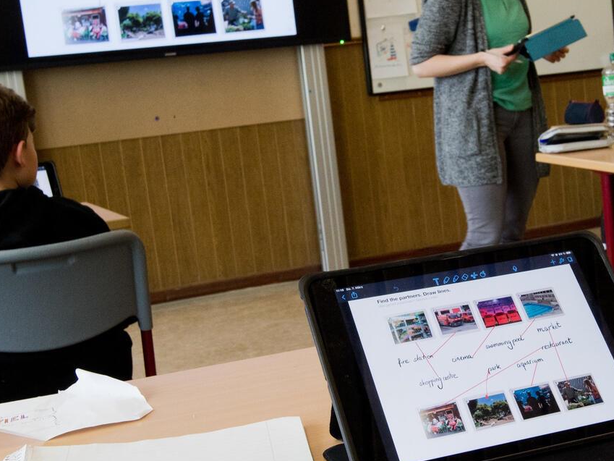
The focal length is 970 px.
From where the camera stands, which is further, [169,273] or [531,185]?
[169,273]

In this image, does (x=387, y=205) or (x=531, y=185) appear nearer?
(x=531, y=185)

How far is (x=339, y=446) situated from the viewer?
92 cm

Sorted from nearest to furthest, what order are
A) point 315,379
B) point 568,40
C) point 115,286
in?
point 315,379, point 115,286, point 568,40

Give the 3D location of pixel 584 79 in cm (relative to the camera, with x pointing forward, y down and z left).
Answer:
(515, -83, -151)

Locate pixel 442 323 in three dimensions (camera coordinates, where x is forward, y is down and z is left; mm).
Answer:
(912, 88, -129)

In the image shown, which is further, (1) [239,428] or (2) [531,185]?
(2) [531,185]

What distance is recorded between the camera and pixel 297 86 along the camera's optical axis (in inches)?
190

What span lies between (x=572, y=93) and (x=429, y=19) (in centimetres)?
213

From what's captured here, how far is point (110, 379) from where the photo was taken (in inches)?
45.8

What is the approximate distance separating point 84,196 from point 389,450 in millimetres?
3987

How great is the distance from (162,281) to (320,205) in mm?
847

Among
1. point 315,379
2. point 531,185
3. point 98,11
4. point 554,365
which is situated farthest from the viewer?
point 98,11

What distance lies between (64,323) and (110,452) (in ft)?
3.86

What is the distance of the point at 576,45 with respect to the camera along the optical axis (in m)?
5.14

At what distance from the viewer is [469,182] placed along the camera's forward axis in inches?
131

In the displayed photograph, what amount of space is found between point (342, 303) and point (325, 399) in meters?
0.19

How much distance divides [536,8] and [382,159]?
3.80 feet

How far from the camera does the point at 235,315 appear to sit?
449 centimetres

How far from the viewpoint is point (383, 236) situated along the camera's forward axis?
5020 millimetres

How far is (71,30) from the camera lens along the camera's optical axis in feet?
14.4

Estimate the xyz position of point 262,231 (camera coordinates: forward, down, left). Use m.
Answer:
(4.89, 0.00, 0.22)

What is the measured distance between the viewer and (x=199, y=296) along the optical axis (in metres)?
4.83
